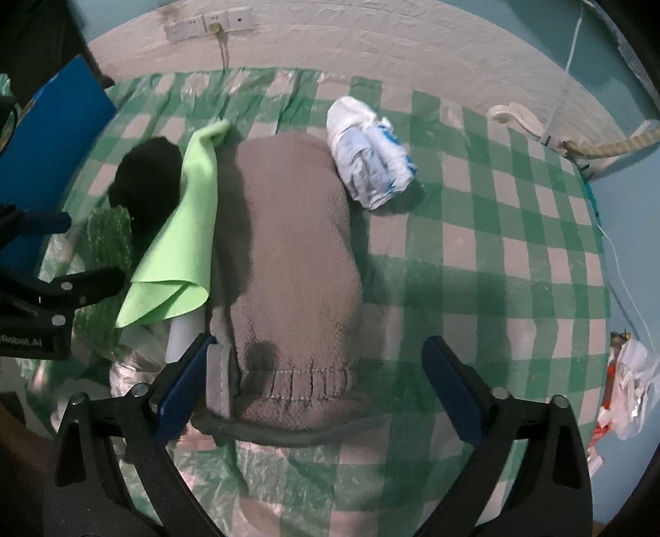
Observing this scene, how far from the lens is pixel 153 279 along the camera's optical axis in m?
0.094

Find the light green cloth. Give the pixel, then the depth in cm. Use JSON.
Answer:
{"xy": [181, 240], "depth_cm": 9.7}

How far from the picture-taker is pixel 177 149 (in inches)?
5.66

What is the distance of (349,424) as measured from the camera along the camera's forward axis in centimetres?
8.2

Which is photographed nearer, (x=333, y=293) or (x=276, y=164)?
(x=333, y=293)

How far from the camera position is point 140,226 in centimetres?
14.4

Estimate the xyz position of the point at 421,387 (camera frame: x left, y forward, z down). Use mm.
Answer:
(-66, 142, 77)

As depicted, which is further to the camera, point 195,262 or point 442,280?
point 442,280

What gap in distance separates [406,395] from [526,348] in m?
0.110

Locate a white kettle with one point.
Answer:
[516,117]

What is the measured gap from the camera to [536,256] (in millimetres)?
167

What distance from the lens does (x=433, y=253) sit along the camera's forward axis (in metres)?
0.171

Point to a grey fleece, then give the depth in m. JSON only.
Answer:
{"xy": [292, 264], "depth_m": 0.119}

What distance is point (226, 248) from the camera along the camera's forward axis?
12.6cm

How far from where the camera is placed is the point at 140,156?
0.131 meters

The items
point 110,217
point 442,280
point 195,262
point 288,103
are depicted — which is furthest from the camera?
point 288,103

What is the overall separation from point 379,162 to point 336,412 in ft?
0.430

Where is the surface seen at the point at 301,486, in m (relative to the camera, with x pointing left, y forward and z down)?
(0.010, 0.110, 0.131)

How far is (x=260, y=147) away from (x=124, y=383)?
17.0 cm

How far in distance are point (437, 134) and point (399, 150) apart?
0.091 metres
